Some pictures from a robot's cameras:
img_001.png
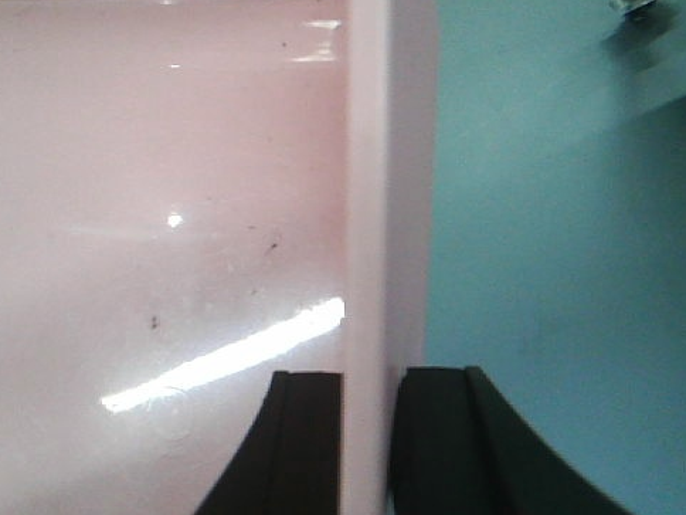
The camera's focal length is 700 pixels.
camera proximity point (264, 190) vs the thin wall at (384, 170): the thin wall at (384, 170)
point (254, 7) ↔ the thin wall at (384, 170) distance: 4.5 inches
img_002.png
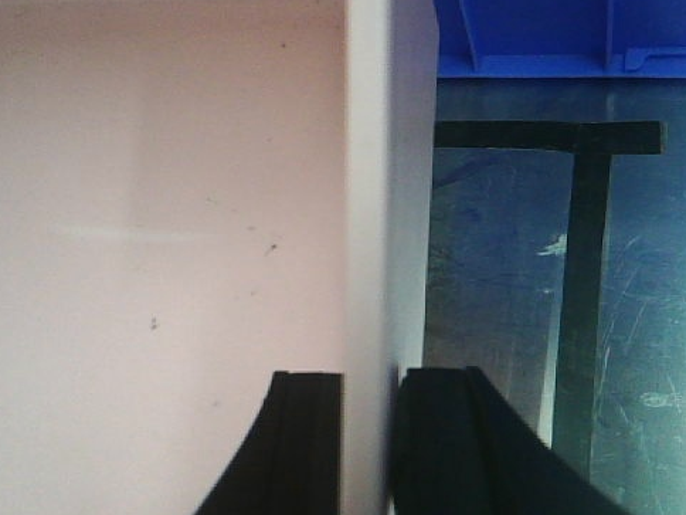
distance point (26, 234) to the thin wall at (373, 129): 5.7 inches
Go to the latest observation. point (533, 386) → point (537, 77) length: 6.4 inches
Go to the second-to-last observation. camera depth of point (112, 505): 7.7 inches
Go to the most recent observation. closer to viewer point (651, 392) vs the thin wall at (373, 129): the thin wall at (373, 129)
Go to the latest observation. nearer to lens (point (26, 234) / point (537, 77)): point (26, 234)
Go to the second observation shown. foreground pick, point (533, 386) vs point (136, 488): point (136, 488)
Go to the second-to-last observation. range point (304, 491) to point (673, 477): 42.8 inches
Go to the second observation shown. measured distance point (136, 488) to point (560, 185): 9.6 inches
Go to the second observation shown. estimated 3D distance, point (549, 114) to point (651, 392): 5.9 inches
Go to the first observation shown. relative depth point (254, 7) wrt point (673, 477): -32.0 inches
